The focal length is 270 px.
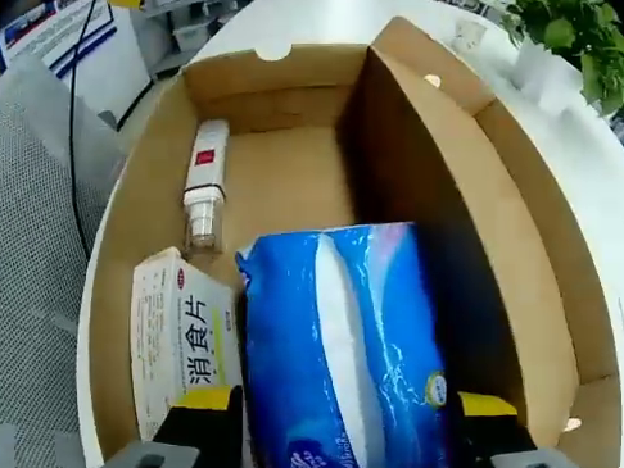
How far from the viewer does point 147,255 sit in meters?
0.129

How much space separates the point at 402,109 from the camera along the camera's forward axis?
14.9 cm

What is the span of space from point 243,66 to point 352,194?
0.142 meters

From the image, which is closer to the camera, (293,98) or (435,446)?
(435,446)

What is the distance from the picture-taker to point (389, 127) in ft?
0.545

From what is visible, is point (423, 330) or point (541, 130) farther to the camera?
point (541, 130)

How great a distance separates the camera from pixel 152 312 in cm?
10.2

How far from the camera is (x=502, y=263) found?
90 millimetres

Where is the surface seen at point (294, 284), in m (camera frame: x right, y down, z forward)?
(-0.007, 0.021, 0.113)

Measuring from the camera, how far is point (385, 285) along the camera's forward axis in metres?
0.112

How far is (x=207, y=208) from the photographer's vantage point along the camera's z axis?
0.174 m

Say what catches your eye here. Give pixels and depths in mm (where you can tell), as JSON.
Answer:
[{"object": "blue soft tissue pack", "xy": [346, 355], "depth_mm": 96}, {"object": "potted plant", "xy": [569, 23]}, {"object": "white medicine box", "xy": [182, 344], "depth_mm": 100}, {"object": "red label", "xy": [206, 158], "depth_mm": 193}]

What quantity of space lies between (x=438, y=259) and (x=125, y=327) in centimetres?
15.1

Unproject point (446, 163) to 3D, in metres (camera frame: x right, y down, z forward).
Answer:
(0.062, -0.035, 0.113)

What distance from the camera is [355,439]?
78 millimetres

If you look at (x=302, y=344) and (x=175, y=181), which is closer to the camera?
(x=302, y=344)

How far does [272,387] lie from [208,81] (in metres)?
0.228

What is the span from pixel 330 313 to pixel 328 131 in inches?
7.49
